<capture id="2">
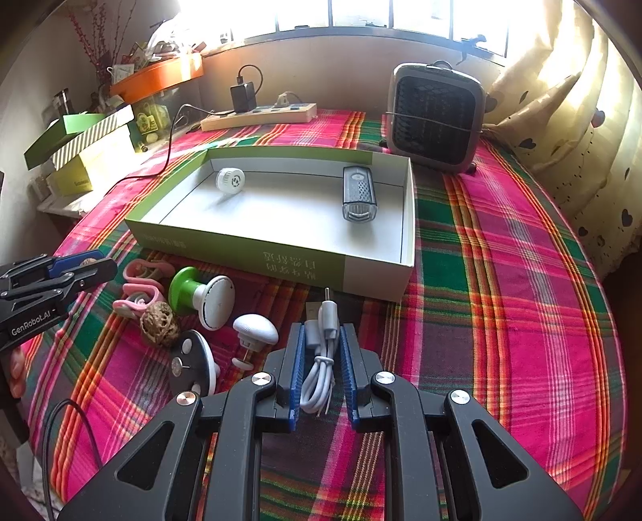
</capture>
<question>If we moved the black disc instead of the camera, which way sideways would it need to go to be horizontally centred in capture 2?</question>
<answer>right</answer>
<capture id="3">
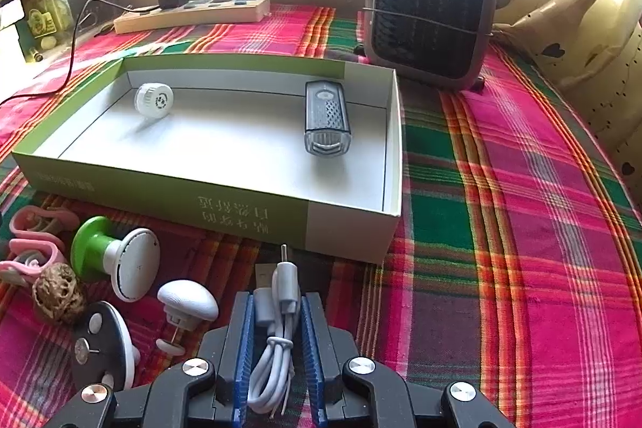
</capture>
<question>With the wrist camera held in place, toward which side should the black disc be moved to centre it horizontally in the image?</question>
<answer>right</answer>
